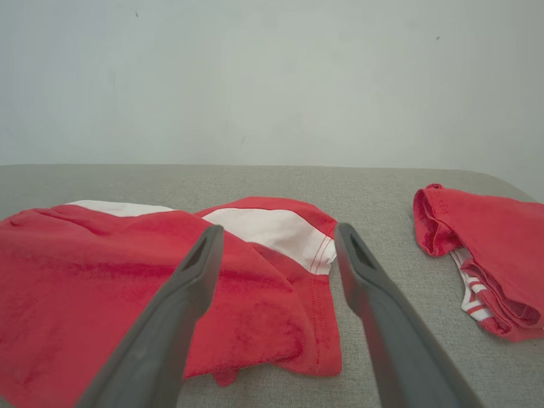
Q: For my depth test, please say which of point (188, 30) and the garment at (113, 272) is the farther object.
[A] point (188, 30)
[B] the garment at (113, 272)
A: [A] point (188, 30)
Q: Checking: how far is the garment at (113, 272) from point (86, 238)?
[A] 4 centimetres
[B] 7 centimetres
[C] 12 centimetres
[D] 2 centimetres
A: [A] 4 centimetres
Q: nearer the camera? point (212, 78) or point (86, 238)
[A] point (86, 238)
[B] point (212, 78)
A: [A] point (86, 238)
